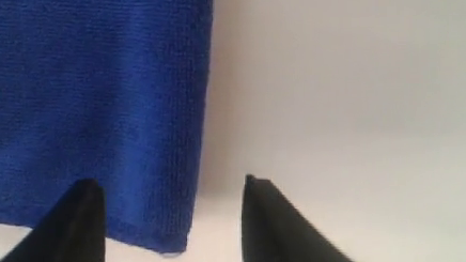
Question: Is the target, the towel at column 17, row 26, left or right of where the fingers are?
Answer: Left.

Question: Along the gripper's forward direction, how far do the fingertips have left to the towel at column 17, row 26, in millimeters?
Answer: 43 mm.

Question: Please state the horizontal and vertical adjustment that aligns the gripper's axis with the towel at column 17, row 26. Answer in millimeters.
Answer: Left 43 mm and up 33 mm.

